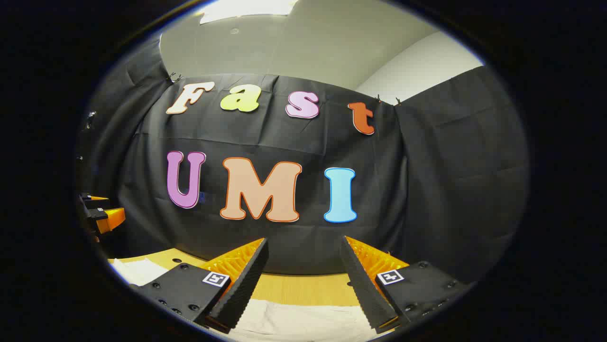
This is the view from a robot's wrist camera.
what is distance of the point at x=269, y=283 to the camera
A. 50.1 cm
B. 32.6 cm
A
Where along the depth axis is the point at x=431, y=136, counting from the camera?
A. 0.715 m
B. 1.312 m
A
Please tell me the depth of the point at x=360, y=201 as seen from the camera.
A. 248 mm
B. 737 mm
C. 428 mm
B
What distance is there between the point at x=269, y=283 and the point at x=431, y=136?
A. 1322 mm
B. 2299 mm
A
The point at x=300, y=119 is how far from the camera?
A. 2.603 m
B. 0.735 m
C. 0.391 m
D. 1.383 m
B
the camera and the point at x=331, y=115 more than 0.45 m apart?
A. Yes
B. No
A
